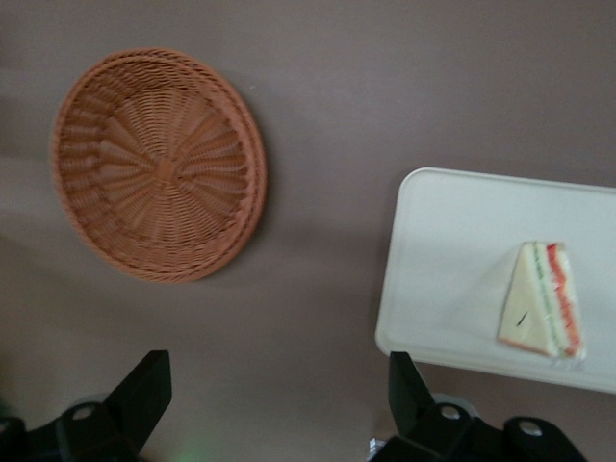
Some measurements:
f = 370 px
- Which ways, and how much each, should the gripper shift so its fingertips land on the reddish-brown woven basket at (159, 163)? Use cm.
= 19.3 to the left; 9.3 up; 36.8 forward
- Compute the lateral displacement of the cream tray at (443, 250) from the center of the fingertips. Use cm.
= 19.0 to the right
- How far is it, along the gripper's heading, from the fingertips to the sandwich? Use cm. Leave out the unit.
= 26.0
- Side offset from my fingertips to the sandwich? Use cm.
= 28.6 to the right
